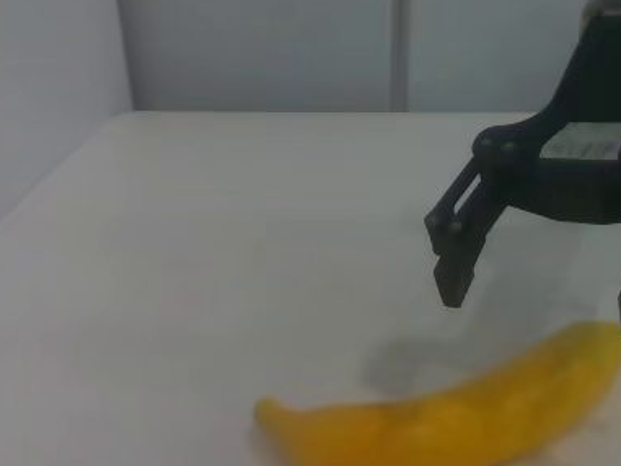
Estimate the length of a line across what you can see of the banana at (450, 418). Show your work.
True size ≈ 15.6 cm
Opposite edges: (288, 457), (614, 379)
Apparent size = √((614 − 288)² + (457 − 379)²) = 335 px
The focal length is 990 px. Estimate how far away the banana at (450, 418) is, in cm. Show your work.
Distance from the camera = focal length × true size / apparent size = 990 × 15.6 / 335 = 46.1 cm
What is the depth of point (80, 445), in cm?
47.8
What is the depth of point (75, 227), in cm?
69.6
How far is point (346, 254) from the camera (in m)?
0.622
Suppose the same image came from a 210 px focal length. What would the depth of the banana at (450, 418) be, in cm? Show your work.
Distance from the camera = focal length × true size / apparent size = 210 × 15.6 / 335 = 9.8 cm
